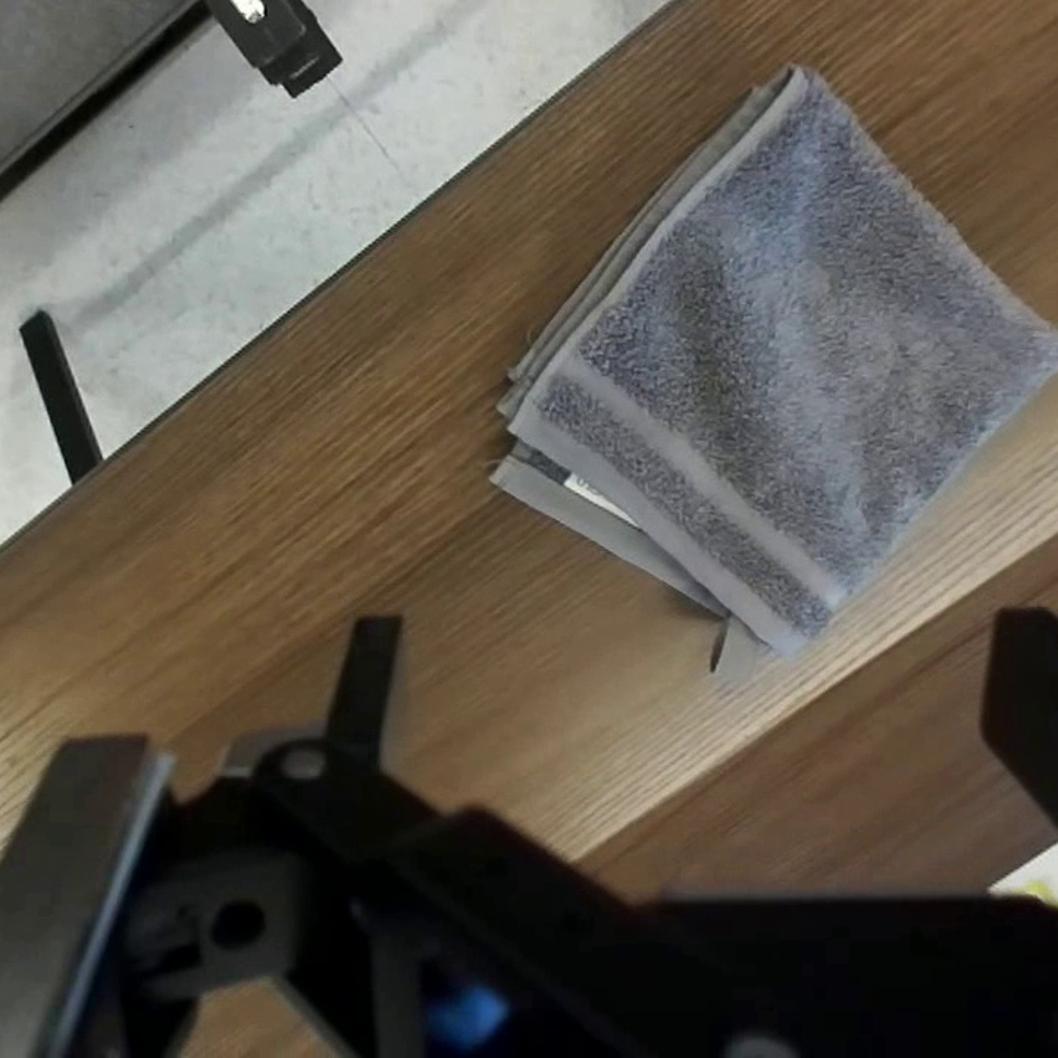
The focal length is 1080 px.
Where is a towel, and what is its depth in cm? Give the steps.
Position in the image: (800, 338)
Opposite edges: (612, 552), (929, 202)
Size in the image = sqrt((929 - 612)^2 + (552 - 202)^2) = 472 px
Real size ≈ 18.4 cm
Distance from the camera = focal length * real size / size in the image = 1080 * 18.4 / 472 = 42.1 cm
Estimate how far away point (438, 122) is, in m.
1.077
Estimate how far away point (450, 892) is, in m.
0.087
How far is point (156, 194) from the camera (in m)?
1.076
